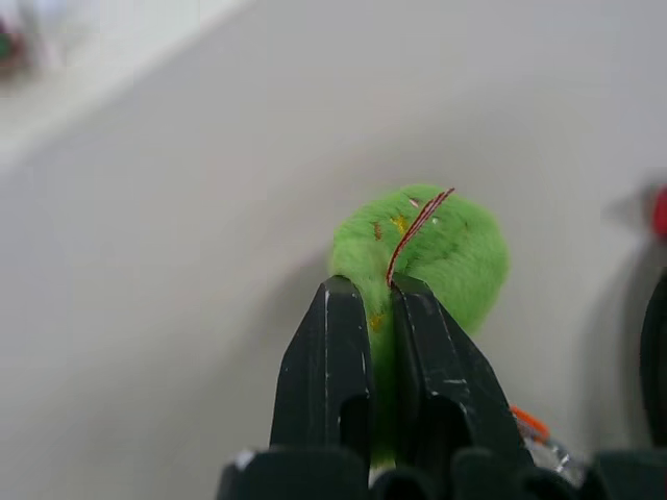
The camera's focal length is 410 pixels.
The point at (447,255) is at a depth of 108 mm.
In the comparison between the point at (643,190) and the point at (584,439), the closer to the camera is the point at (584,439).
The photo places the point at (374,334) at a depth of 82 mm.
The distance from the camera to the point at (612,369) comes out to 118 mm.
The z-distance from the camera to the point at (658,308) is 123 mm.
The camera is separated from the point at (378,213) by 111 mm.
The direct distance between the point at (378,213) and the point at (612,369) works out to 82 mm.
The point at (374,334) and the point at (447,255) sit about 37 mm from each other.
